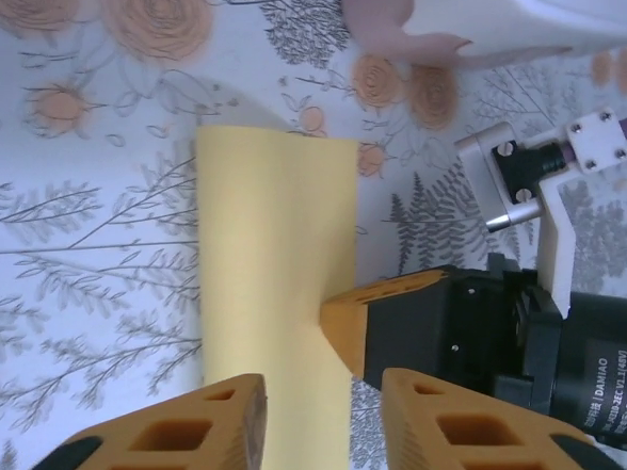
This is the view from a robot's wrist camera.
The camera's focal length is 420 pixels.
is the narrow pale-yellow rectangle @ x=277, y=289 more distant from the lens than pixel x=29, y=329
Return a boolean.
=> true
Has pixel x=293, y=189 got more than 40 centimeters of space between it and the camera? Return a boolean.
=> false
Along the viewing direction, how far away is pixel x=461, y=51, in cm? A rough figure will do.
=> about 18 centimeters
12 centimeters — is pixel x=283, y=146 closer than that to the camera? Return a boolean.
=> false
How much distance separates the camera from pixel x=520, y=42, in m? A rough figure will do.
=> about 0.17 meters
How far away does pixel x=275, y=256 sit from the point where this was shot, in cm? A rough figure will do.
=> about 20 centimeters
